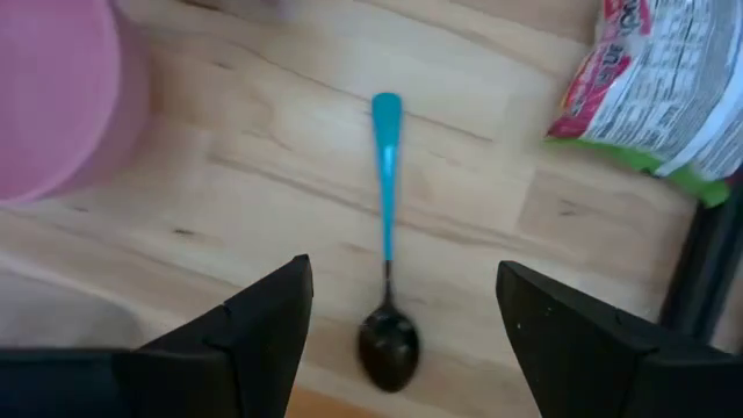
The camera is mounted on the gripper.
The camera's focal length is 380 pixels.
Suppose the robot wants the pink-and-green snack packet located at x=662, y=93 dead centre in its view. Should it rotate the camera left or right? right
If the teal-handled spoon located at x=386, y=209 stays put and the pink-and-green snack packet located at x=662, y=93 is nudged so they touch, which way is the pink-and-green snack packet located at x=662, y=93 nudged, right or left, as the camera sees it? left
